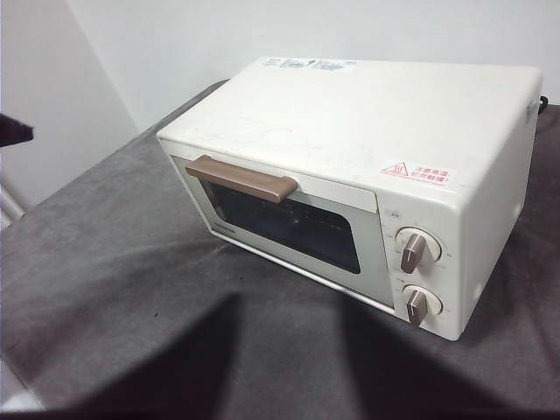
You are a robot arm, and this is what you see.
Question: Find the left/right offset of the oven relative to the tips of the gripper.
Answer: right 6.3 cm

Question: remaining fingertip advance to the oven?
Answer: 19.6 cm

